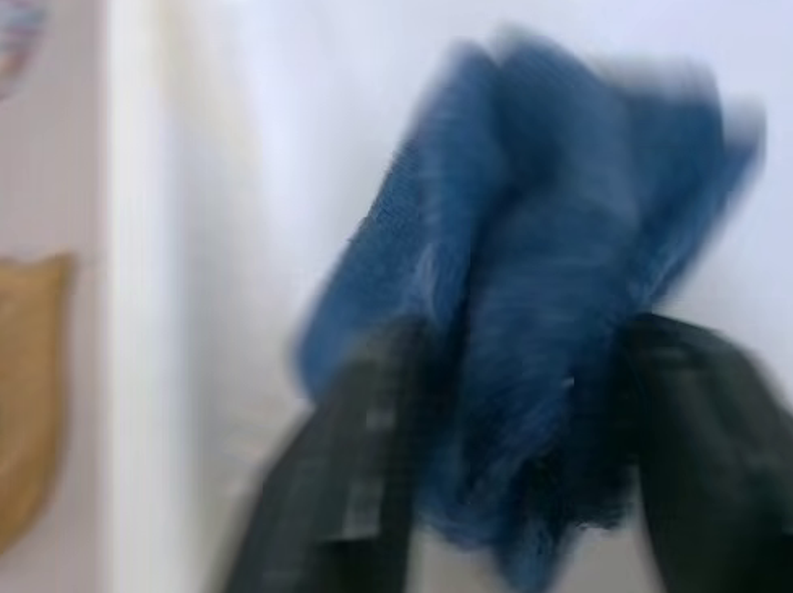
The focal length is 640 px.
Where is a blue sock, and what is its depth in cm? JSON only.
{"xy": [534, 303], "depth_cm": 8.3}
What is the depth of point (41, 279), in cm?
29.2
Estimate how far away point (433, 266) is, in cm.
9.3
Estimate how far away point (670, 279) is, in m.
0.096
